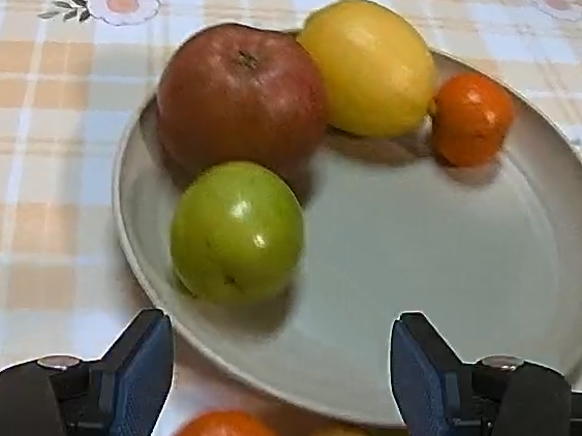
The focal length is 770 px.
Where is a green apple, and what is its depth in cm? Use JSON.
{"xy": [237, 232], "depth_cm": 24.7}
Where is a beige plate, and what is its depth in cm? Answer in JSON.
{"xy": [450, 253], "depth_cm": 30.2}
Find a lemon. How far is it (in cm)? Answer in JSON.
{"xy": [366, 79], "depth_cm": 31.1}
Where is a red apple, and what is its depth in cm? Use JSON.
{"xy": [237, 97], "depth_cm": 27.4}
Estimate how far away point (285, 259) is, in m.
0.253
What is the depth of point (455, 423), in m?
0.103
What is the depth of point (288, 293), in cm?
27.7
